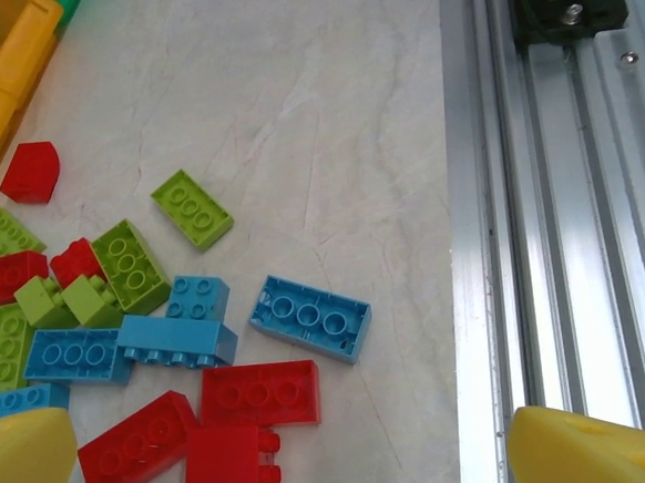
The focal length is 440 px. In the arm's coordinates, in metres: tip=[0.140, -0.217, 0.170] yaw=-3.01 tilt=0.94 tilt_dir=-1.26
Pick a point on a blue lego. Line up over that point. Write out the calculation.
Blue lego: at (194, 343)
Where the gripper would land: (361, 461)
Offset right in the image ≈ -0.086 m
Offset up in the image ≈ 0.061 m
Image right, in the arm's axes = (cos(yaw), sin(yaw)) = (cos(-3.01), sin(-3.01)) = (-0.991, -0.131)
Image up, in the arm's axes = (-sin(yaw), cos(yaw)) = (0.131, -0.991)
Move = offset right × image right + offset up × image up = -0.086 × (-0.991, -0.131) + 0.061 × (0.131, -0.991) = (0.093, -0.049) m
Target = tip + move = (0.140, -0.217) + (0.093, -0.049) = (0.233, -0.266) m
Distance to move = √(0.093² + (-0.049)²) = 0.105 m
Already lined up (within 0.02 m)? 0.105 ≥ 0.02, so no
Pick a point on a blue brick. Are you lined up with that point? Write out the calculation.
Blue brick: at (317, 320)
Where the gripper would land: (361, 461)
Offset right in the image ≈ -0.017 m
Offset up in the image ≈ 0.071 m
Image right, in the arm's axes = (cos(yaw), sin(yaw)) = (cos(-3.01), sin(-3.01)) = (-0.991, -0.131)
Image up, in the arm's axes = (-sin(yaw), cos(yaw)) = (0.131, -0.991)
Move = offset right × image right + offset up × image up = -0.017 × (-0.991, -0.131) + 0.071 × (0.131, -0.991) = (0.026, -0.068) m
Target = tip + move = (0.140, -0.217) + (0.026, -0.068) = (0.166, -0.285) m
Distance to move = √(0.026² + (-0.068)²) = 0.073 m
Lined up (within 0.02 m)? 0.073 ≥ 0.02, so no
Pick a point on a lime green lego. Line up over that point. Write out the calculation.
Lime green lego: at (186, 204)
Where the gripper would land: (361, 461)
Offset right in the image ≈ -0.110 m
Offset up in the image ≈ 0.170 m
Image right, in the arm's axes = (cos(yaw), sin(yaw)) = (cos(-3.01), sin(-3.01)) = (-0.991, -0.131)
Image up, in the arm's axes = (-sin(yaw), cos(yaw)) = (0.131, -0.991)
Move = offset right × image right + offset up × image up = -0.110 × (-0.991, -0.131) + 0.170 × (0.131, -0.991) = (0.131, -0.154) m
Target = tip + move = (0.140, -0.217) + (0.131, -0.154) = (0.271, -0.371) m
Distance to move = √(0.131² + (-0.154)²) = 0.202 m
Already lined up (within 0.02 m)? 0.202 ≥ 0.02, so no
